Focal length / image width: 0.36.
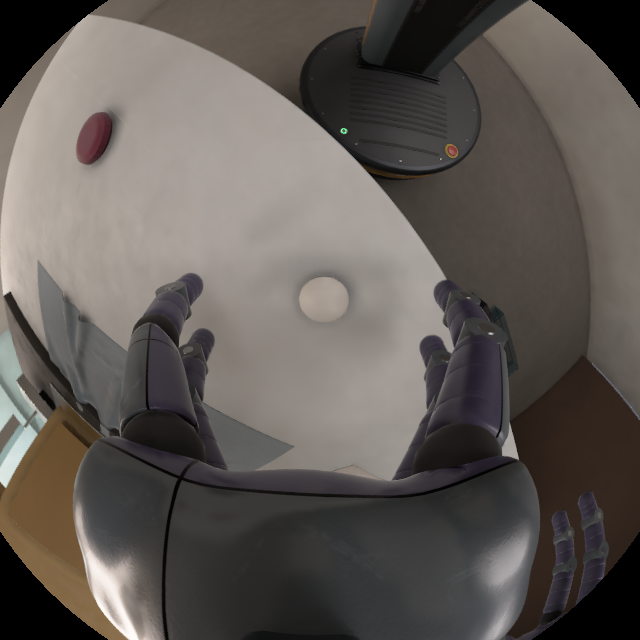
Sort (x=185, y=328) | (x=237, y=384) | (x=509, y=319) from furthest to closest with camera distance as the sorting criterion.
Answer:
(x=509, y=319), (x=237, y=384), (x=185, y=328)

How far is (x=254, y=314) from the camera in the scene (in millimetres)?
211

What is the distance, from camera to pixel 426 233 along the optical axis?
2.819 feet

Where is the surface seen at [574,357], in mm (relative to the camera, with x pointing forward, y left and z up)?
(1210, -2428, -358)

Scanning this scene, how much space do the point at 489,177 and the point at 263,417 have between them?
1.217m

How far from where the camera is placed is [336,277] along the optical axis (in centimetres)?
19.3

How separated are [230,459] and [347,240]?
41.7cm

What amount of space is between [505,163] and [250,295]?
1.256 m

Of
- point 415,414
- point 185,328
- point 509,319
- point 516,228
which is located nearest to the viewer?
point 185,328

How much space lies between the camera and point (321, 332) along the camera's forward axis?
219mm

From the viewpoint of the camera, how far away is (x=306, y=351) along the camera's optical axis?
0.230 m

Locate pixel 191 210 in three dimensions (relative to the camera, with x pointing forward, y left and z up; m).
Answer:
(0.164, 0.112, 0.095)

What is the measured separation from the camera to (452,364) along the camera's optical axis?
69mm

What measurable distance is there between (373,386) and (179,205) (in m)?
0.273

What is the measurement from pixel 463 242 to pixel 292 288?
0.998 m

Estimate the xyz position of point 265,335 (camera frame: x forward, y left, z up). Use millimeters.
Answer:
(222, 53, -15)

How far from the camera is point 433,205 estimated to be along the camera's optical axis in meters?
0.799

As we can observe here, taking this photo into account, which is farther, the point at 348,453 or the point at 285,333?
the point at 348,453

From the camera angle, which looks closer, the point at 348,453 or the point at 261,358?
the point at 261,358

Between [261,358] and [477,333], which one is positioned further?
[261,358]

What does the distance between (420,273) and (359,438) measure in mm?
247

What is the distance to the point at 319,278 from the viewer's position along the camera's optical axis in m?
0.185

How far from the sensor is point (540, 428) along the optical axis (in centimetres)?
124.2
